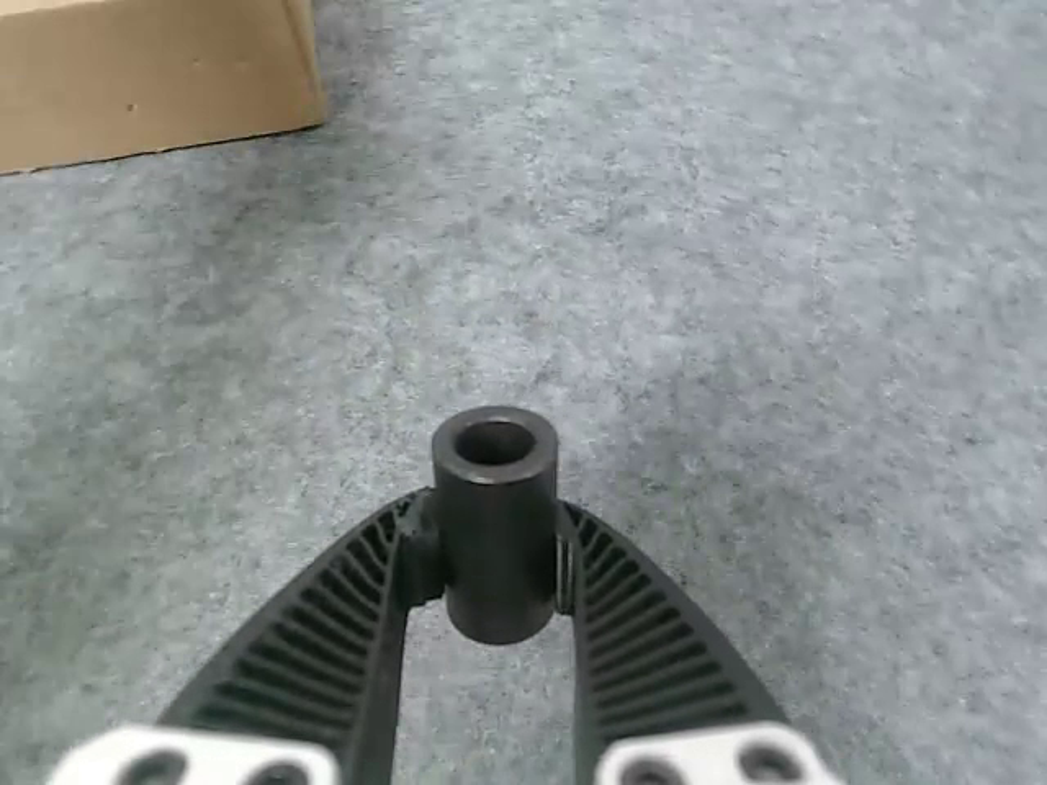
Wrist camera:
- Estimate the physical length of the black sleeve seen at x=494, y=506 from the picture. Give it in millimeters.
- 42 mm
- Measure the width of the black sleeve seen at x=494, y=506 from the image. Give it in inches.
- 0.8 in
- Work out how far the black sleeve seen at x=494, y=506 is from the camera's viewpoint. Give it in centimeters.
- 11.1 cm
